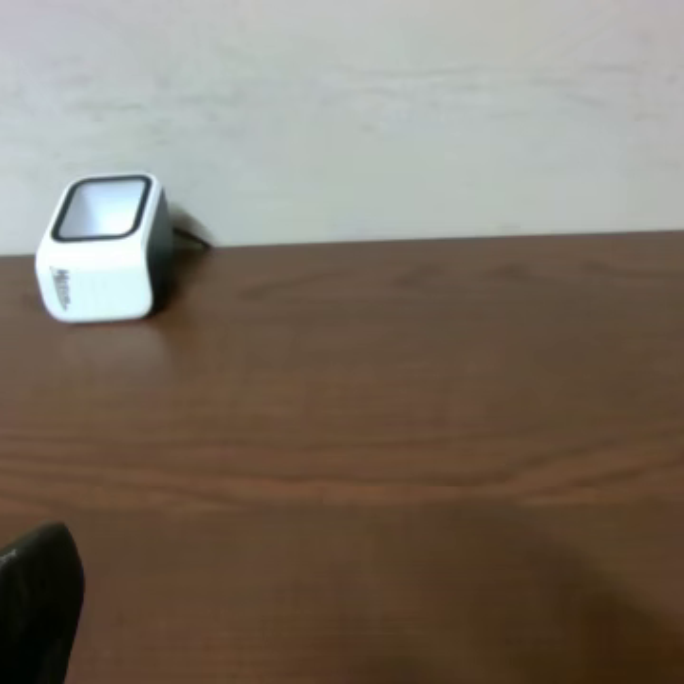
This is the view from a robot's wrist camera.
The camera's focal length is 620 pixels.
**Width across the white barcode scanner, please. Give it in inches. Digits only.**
4.0

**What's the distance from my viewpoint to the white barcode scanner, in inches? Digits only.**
18.5

